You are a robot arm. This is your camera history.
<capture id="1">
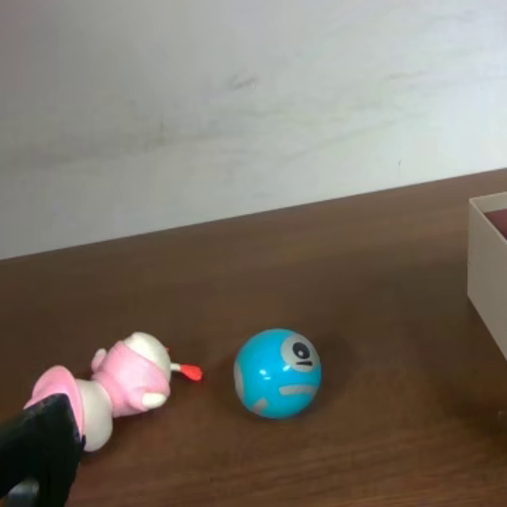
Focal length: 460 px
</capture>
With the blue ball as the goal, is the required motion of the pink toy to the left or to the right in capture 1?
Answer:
Right.
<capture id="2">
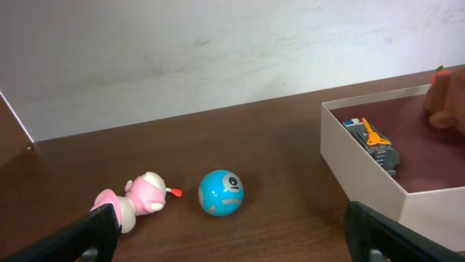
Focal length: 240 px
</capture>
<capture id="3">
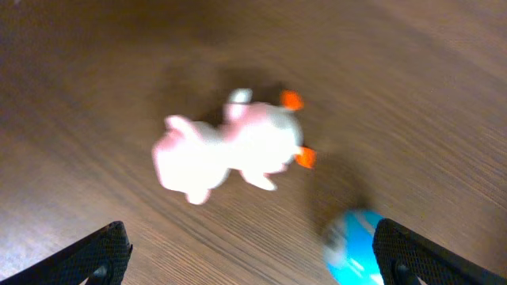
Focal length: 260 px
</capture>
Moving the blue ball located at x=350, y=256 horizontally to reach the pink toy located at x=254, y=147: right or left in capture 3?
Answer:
Left.
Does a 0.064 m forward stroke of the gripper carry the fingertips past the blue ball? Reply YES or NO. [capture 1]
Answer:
NO.
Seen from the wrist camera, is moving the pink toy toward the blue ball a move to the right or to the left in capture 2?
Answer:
Right.
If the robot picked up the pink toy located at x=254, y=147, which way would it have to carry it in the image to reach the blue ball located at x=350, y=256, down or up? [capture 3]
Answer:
Down.
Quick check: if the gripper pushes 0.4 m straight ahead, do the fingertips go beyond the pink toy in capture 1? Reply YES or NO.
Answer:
YES.
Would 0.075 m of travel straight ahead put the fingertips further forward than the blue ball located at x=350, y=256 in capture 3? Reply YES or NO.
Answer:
YES.
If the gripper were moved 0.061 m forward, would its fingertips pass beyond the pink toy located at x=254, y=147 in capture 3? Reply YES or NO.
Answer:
NO.
